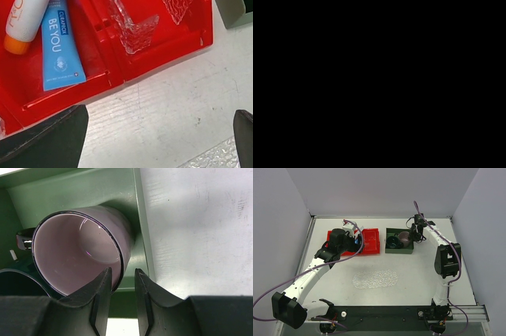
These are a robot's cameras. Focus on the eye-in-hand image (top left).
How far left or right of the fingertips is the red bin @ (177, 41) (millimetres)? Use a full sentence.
Compared with the fingertips, the red bin @ (177, 41) sits off to the side by 12 millimetres to the right.
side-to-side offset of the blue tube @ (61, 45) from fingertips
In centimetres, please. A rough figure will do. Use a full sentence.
The TCP must translate sideways to align with the blue tube @ (61, 45), by 11 centimetres to the left.
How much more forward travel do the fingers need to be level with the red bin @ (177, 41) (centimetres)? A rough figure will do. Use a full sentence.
Depth-wise, along the approach, the red bin @ (177, 41) lies in front of the fingers by 17 centimetres.
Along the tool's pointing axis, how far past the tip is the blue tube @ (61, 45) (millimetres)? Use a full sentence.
The blue tube @ (61, 45) lies ahead of the gripper tips, along the gripper axis, by 148 millimetres.
